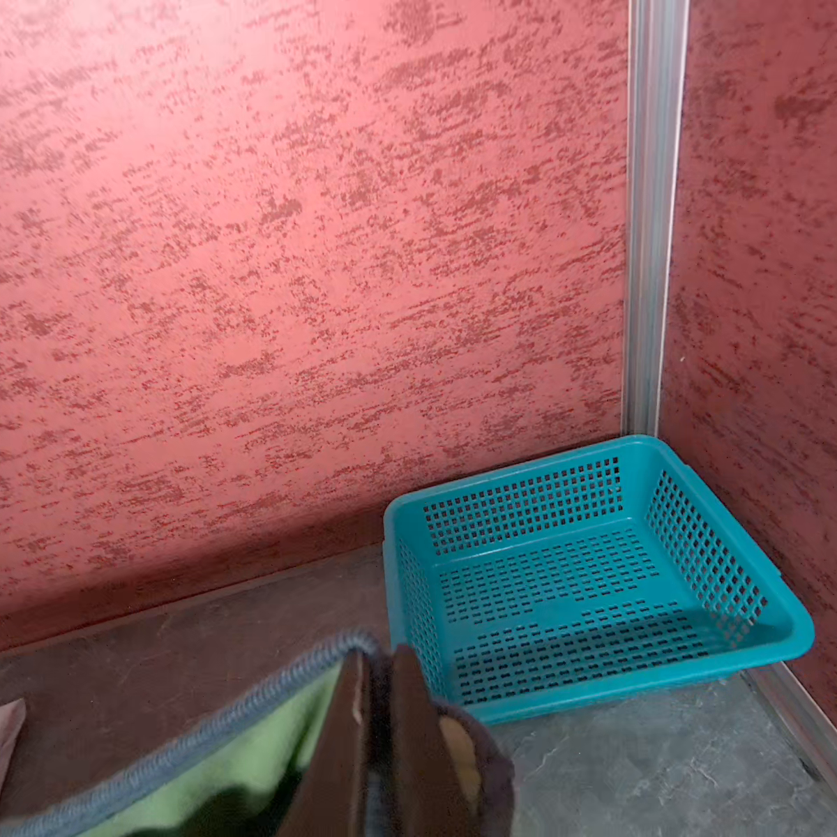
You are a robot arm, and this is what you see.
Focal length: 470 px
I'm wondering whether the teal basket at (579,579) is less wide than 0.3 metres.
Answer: Nope
